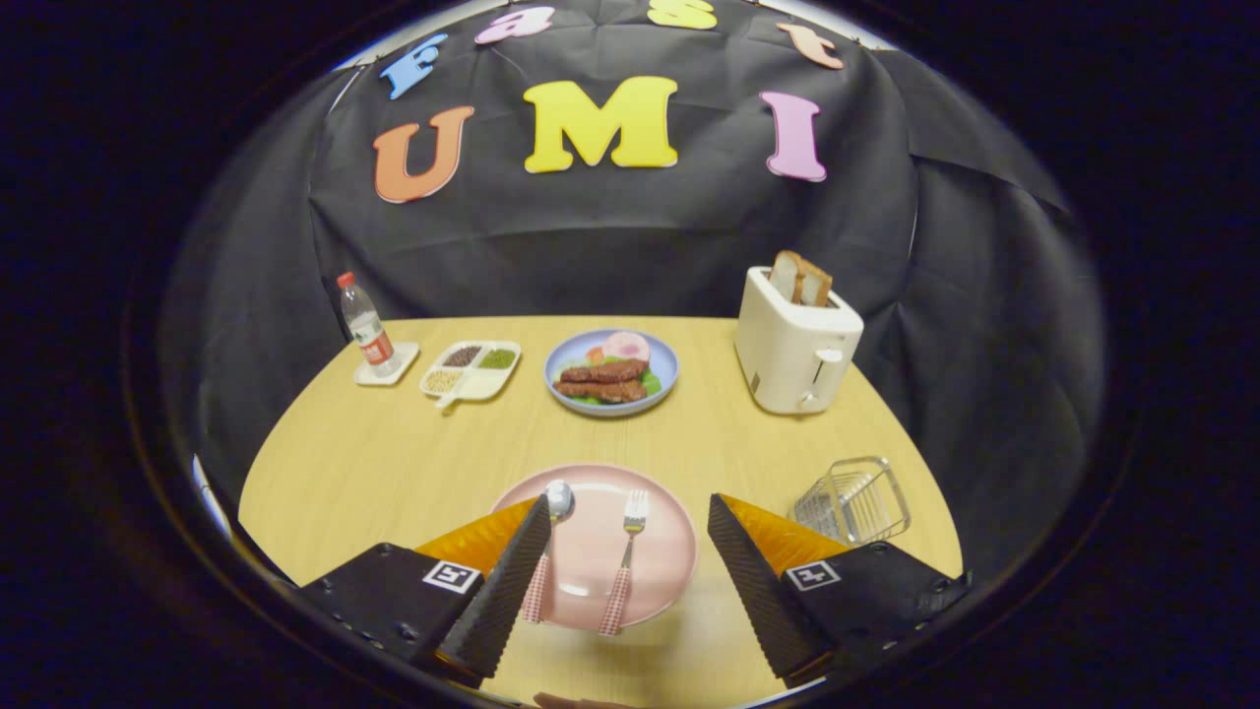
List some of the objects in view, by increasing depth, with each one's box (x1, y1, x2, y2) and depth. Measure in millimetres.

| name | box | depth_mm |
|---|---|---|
| pink plate | [493, 464, 698, 631] | 247 |
| silver spoon | [523, 480, 576, 623] | 283 |
| white toaster | [734, 267, 863, 414] | 355 |
| bread slice | [799, 259, 833, 307] | 389 |
| grilled meat | [555, 380, 647, 404] | 409 |
| bread slice | [770, 250, 803, 303] | 411 |
| grilled meat | [561, 359, 648, 383] | 437 |
| white divided tray | [420, 340, 522, 408] | 444 |
| blue plate | [542, 329, 679, 418] | 498 |

